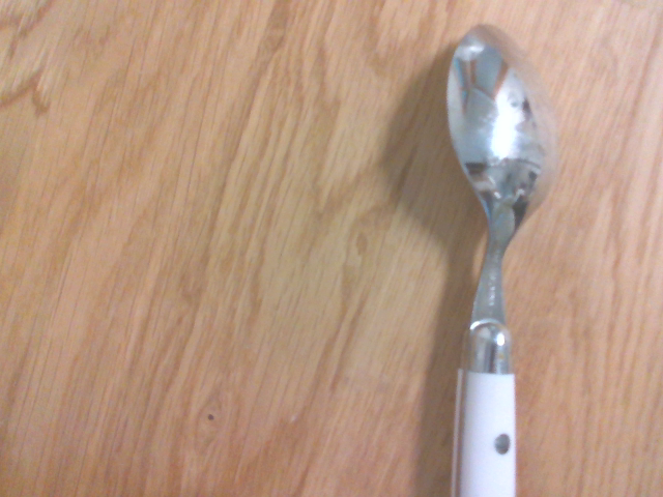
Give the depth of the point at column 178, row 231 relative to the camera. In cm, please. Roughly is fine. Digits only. 17
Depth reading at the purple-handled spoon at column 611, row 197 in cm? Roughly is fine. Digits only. Purple-handled spoon not visible.
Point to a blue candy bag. Not found.
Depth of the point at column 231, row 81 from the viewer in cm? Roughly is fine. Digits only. 17
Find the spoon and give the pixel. column 496, row 269
